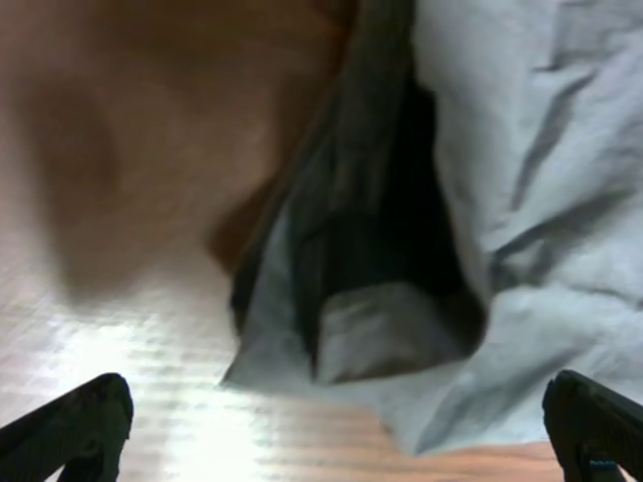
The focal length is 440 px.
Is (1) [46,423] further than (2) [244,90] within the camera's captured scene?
No

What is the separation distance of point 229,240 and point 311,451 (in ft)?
0.321

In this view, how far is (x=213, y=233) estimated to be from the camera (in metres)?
0.154

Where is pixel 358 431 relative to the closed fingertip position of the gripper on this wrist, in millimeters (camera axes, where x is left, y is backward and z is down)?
(-13, -94, 50)

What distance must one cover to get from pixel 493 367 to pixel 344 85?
138mm

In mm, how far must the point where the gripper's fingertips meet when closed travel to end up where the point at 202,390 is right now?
86

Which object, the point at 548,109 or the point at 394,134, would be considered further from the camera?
the point at 548,109

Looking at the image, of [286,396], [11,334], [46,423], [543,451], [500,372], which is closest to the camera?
[46,423]

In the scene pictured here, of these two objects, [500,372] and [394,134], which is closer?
[394,134]

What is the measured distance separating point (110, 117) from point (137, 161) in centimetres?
1.5

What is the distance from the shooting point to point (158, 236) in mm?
148

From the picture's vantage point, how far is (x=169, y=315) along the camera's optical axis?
0.154m

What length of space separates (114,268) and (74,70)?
6.2 cm

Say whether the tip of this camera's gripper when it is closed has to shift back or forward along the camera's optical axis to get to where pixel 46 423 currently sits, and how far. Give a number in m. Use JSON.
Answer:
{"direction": "back", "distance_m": 0.023}

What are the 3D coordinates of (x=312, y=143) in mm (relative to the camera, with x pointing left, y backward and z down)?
(3, -151, -34)

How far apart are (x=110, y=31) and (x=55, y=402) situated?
0.108 meters

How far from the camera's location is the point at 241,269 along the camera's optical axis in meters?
0.156

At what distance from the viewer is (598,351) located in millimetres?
214

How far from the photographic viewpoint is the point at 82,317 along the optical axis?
14.5 centimetres

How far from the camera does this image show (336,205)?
0.152 m

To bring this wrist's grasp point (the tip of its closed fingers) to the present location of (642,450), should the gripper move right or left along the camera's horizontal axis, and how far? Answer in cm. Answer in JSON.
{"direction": "right", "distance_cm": 4.6}

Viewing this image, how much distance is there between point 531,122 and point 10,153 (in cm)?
18.7

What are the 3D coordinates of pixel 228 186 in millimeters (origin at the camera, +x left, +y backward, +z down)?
(32, -152, -19)

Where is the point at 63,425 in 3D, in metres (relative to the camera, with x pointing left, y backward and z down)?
(0.044, -0.075, 0.031)

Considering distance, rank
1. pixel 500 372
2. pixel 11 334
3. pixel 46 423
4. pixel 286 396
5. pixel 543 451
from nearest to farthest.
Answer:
pixel 46 423 < pixel 11 334 < pixel 286 396 < pixel 500 372 < pixel 543 451

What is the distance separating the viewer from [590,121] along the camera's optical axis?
0.607ft

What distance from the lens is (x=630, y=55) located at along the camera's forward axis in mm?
184
